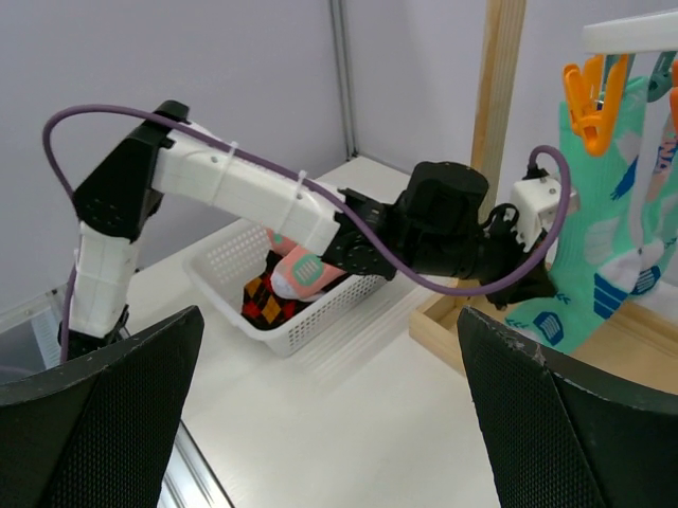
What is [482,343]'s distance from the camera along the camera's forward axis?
0.415 feet

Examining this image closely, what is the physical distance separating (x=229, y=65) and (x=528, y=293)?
0.74 meters

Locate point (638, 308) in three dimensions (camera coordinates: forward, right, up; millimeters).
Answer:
(577, 421, -72)

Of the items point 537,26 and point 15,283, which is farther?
point 15,283

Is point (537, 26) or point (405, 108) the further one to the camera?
point (405, 108)

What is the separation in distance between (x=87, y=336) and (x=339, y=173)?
70.7 centimetres

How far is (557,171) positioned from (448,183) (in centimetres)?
12.1

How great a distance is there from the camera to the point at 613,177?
14.46 inches

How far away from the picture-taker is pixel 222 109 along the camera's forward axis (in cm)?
89.5

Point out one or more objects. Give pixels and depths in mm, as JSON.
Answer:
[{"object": "basket", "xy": [307, 318], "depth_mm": 589}]

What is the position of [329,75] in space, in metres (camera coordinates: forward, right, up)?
(1.037, -0.023, 0.457)

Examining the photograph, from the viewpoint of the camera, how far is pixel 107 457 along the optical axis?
87 millimetres

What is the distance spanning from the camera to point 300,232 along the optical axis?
410 millimetres

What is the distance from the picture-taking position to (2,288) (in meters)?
0.77

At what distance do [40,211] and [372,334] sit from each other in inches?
25.34

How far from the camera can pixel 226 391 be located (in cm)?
60.7

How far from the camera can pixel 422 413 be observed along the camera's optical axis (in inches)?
21.58

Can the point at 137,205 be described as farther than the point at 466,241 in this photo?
No
